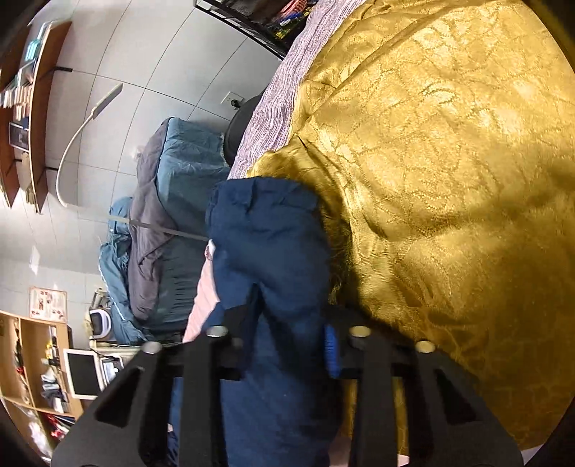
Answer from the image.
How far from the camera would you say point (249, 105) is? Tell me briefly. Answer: Close to 77.7 centimeters.
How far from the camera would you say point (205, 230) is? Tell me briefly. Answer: Close to 70.8 centimeters.
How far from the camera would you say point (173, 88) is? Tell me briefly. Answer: Close to 75.2 centimeters.
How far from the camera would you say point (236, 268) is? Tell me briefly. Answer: Close to 10.8 centimeters.
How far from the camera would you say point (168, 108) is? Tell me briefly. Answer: Close to 83.2 centimeters.
